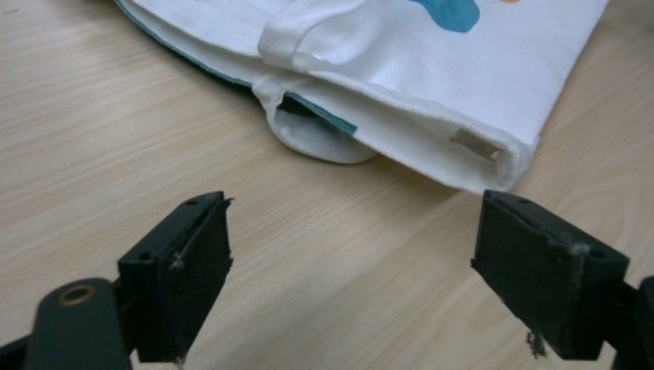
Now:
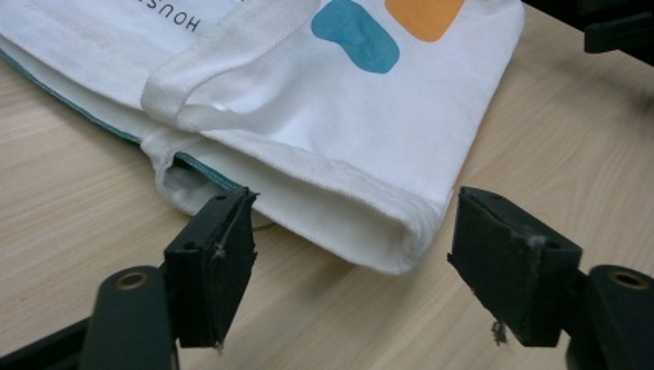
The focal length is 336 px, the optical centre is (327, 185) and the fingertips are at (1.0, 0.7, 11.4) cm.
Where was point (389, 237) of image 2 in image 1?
[481, 168]
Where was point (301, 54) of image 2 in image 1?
[387, 12]
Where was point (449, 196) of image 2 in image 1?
[536, 141]
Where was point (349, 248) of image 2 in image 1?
[445, 175]
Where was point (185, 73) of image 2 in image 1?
[298, 18]
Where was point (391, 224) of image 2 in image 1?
[481, 157]
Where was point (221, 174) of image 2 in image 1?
[325, 110]
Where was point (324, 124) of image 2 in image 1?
[411, 73]
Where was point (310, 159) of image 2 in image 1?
[406, 97]
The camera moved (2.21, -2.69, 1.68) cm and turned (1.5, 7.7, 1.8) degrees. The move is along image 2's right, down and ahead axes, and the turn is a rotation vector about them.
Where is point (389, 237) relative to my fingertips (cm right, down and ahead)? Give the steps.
Match in image 1: (481, 168)
Lens distortion: small
With the camera's turn undone = (481, 168) rotated by (-1.5, -7.7, -1.8) degrees = (429, 174)
Shift in y = 174 - 237 = -63 px
Pixels from centre = 174 - 185 = -11 px
Depth = (focal length · move down - pixels from centre · move ahead) / shift = (336 · (-2.69) - (-11) · 1.68) / (-63) = (-903.84 - (-18.48)) / (-63) = -885.36 / (-63) = 14.1 cm
Right of the camera = (x - centre x) · depth / focal length = (389 - 327) · 14.1 / 336 = 2.6 cm
Down from the camera = (y - centre y) · depth / focal length = (237 - 185) · 14.1 / 336 = 2.2 cm
From the fingertips = (right, down, depth) - fingertips = (2.6, 2.2, 14.1) - (1.0, 0.7, 11.4) = (1.6, 1.5, 2.7) cm
Between the fingers? no
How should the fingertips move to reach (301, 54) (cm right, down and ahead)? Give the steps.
Match in image 1: (387, 12)
Lens distortion: small
With the camera's turn undone = (387, 12) rotated by (-1.5, -7.7, -1.8) degrees = (336, 24)
Shift in x = 336 - 301 = 35 px
Pixels from centre = 336 - 327 = 9 px
Depth = (focal length · move right - pixels from centre · move ahead) / shift = (336 · 2.21 - 9 · 1.68) / 35 = (742.56 - 15.12) / 35 = 727.44 / 35 = 20.8 cm
Right of the camera = (x - centre x) · depth / focal length = (301 - 327) · 20.8 / 336 = -1.6 cm
Down from the camera = (y - centre y) · depth / focal length = (54 - 185) · 20.8 / 336 = -8.1 cm
From the fingertips = (right, down, depth) - fingertips = (-1.6, -8.1, 20.8) - (1.0, 0.7, 11.4) = (-2.6, -8.8, 9.4) cm
Between the fingers? no
